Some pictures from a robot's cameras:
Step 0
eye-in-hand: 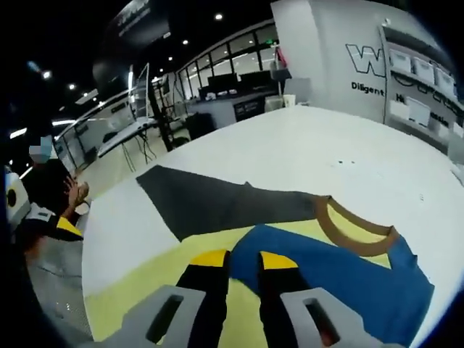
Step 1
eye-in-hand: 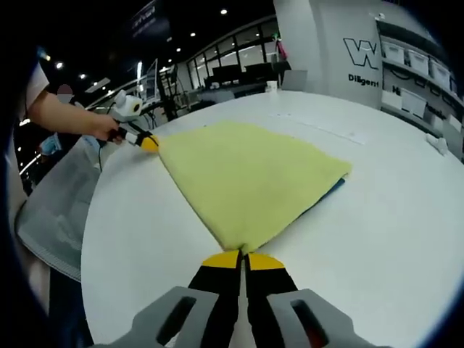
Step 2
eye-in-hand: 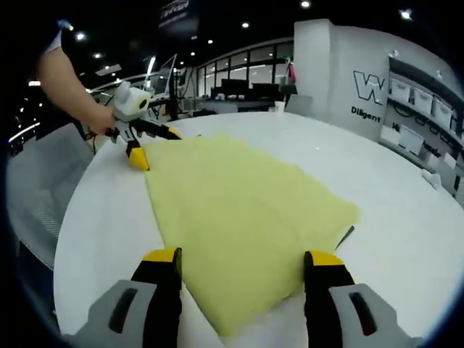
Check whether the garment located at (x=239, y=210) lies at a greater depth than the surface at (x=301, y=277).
yes
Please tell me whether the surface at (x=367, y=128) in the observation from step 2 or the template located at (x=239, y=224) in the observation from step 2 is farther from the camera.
the surface at (x=367, y=128) in the observation from step 2
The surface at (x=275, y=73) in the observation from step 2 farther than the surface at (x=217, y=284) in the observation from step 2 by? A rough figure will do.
119 inches
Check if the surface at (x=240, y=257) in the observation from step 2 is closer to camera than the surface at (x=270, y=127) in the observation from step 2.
yes
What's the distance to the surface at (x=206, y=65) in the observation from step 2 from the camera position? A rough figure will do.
198 inches
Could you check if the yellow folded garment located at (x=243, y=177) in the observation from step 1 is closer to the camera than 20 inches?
yes
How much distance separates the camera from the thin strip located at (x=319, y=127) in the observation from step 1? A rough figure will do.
13 inches
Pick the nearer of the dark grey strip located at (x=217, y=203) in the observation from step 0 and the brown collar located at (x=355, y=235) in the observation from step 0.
the brown collar
